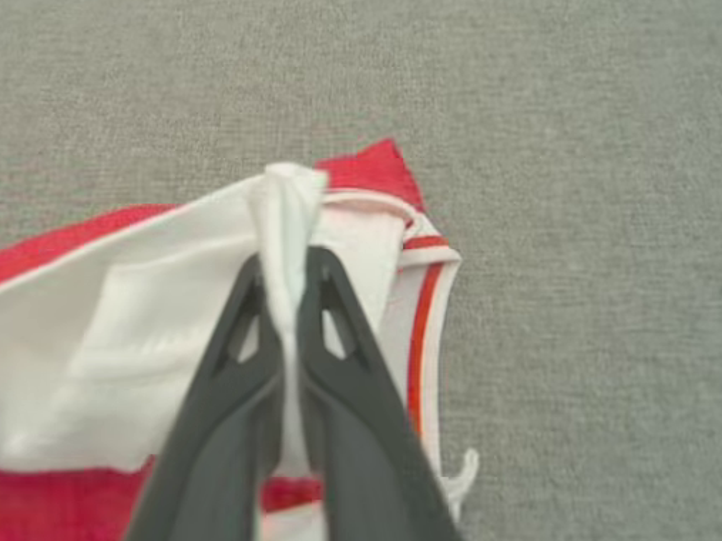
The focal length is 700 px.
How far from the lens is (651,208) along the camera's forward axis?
223 mm

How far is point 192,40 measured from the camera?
0.854ft

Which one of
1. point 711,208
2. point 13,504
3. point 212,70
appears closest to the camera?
point 13,504

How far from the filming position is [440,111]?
0.791 ft

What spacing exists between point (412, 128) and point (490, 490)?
0.383ft

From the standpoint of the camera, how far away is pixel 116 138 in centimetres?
23.0

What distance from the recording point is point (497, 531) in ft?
0.567

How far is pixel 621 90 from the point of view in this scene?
0.250 metres

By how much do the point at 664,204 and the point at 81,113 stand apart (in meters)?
0.194

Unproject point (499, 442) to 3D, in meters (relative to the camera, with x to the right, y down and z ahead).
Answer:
(0.033, 0.042, 0.184)

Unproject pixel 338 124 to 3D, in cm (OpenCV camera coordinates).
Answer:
(-0.8, -5.0, 23.7)

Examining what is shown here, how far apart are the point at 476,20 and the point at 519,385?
5.80 inches

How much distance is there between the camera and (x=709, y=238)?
218mm

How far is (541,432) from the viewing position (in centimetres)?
18.6

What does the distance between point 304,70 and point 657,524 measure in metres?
0.176

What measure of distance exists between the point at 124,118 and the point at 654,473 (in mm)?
191

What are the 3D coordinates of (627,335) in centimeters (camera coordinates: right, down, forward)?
(7.0, 1.7, 20.1)

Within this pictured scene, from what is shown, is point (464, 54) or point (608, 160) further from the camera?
point (464, 54)

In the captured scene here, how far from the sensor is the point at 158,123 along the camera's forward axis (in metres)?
0.234

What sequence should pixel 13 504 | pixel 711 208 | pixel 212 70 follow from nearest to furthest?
pixel 13 504, pixel 711 208, pixel 212 70

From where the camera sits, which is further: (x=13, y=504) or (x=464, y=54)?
(x=464, y=54)

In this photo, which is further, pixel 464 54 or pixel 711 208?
pixel 464 54

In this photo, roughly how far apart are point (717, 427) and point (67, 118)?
0.714 feet
